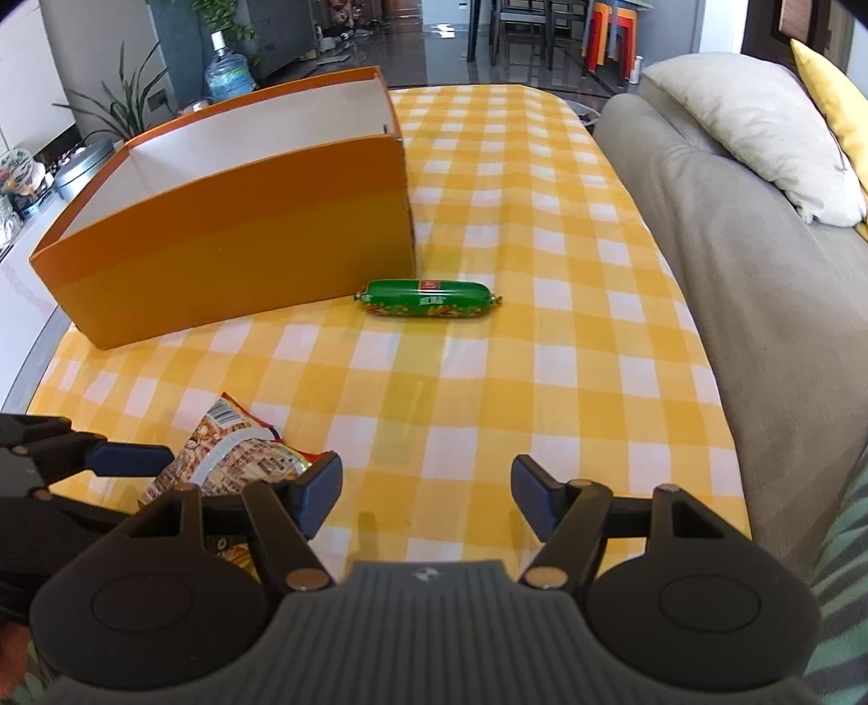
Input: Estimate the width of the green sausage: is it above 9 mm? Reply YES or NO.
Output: YES
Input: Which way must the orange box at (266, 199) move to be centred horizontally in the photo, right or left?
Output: right
